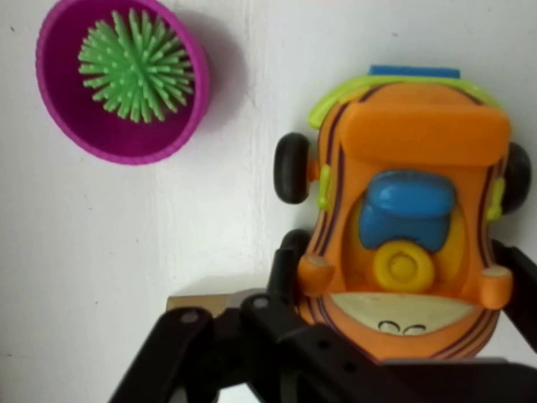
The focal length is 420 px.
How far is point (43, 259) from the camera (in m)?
0.212
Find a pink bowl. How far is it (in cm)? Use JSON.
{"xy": [131, 157], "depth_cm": 15.5}
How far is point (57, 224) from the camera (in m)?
0.205
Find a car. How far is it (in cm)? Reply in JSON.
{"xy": [425, 135], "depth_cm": 12.1}
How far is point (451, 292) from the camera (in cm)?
13.6
